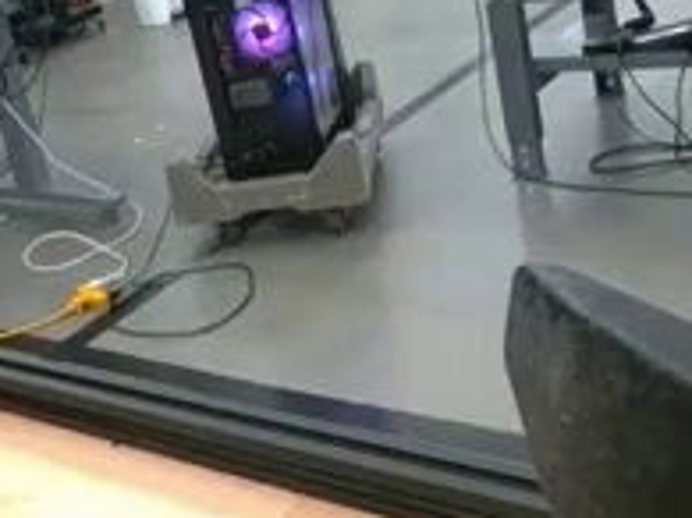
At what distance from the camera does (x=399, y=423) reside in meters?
0.442

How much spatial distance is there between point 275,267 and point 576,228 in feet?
2.031

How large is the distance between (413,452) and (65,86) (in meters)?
3.974

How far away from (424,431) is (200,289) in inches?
82.87

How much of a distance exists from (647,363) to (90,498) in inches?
15.21

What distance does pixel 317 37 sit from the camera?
265.3 centimetres

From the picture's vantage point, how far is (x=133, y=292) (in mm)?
2552

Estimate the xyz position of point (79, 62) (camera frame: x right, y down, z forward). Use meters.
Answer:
(-1.062, -0.783, 4.500)

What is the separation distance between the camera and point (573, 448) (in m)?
0.102

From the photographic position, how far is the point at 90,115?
3778mm

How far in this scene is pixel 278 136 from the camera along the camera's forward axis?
2.603 meters

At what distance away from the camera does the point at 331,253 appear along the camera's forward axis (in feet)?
8.438

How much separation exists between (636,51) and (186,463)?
7.762ft

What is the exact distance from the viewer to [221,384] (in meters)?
0.492

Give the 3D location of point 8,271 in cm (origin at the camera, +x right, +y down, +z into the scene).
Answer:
(-82.6, 3.6, 277.3)

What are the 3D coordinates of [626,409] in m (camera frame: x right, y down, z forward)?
(0.020, 0.011, 0.093)

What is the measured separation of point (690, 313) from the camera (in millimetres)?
2128
